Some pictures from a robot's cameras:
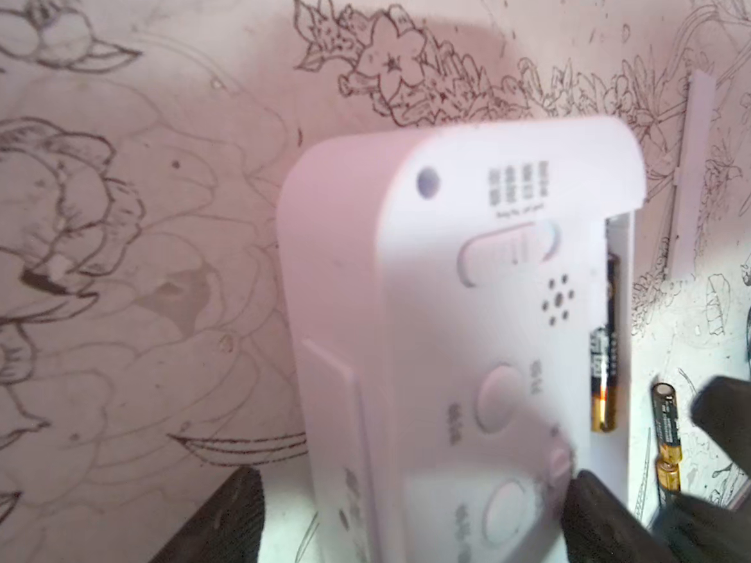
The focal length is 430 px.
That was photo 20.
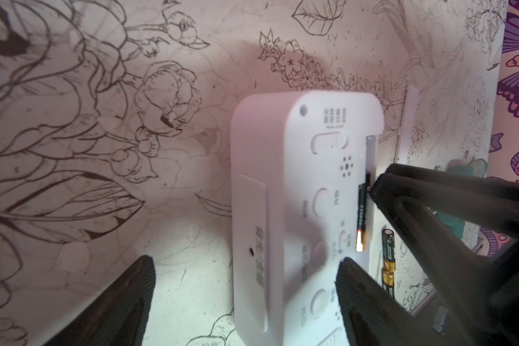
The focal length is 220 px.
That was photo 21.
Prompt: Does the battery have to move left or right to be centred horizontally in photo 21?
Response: left

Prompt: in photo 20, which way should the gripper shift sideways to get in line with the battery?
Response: right

